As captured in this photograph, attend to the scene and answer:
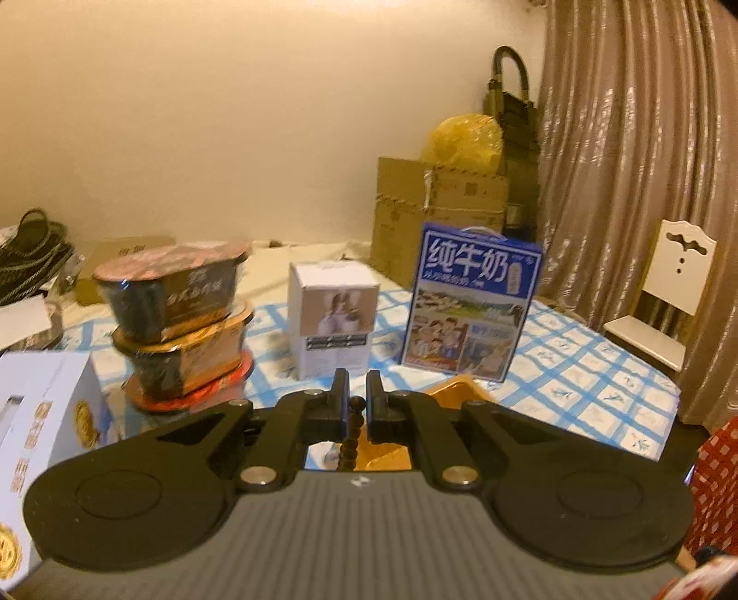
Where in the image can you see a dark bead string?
[351,436]

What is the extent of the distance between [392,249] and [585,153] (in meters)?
1.384

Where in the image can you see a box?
(42, 443)

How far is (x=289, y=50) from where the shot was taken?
3.424 ft

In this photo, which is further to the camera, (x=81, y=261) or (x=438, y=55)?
(x=438, y=55)

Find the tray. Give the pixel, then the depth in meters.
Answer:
[455, 393], 0.465 meters

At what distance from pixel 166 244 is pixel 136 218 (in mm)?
177

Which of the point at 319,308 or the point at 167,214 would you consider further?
the point at 167,214

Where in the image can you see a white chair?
(664,296)

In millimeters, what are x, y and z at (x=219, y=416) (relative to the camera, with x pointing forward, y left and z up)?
(84, 38, -33)

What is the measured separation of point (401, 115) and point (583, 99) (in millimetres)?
1155

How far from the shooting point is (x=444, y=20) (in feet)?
4.199

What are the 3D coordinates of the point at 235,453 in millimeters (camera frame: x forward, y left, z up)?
(75, 31, -40)

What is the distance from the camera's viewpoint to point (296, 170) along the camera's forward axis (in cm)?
126.1

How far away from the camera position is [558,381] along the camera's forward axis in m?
0.662

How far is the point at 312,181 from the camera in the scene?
4.304ft

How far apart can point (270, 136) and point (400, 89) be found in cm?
63.4

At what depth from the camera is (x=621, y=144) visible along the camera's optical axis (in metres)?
1.273

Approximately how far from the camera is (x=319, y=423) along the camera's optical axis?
93 mm

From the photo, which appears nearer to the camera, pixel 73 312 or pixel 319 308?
pixel 319 308

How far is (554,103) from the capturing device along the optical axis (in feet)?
5.342
